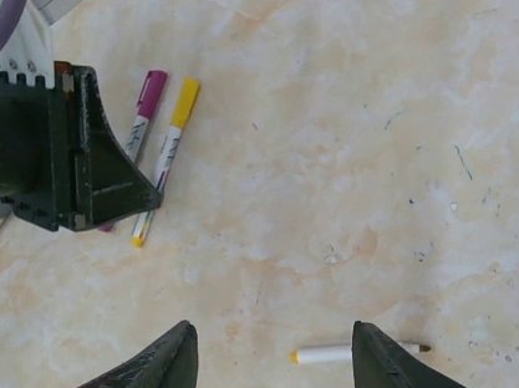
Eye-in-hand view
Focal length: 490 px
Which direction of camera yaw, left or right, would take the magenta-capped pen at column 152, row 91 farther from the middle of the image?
right

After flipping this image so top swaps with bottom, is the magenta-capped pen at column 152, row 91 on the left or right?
left

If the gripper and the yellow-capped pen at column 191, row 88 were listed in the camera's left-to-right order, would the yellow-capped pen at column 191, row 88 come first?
yes

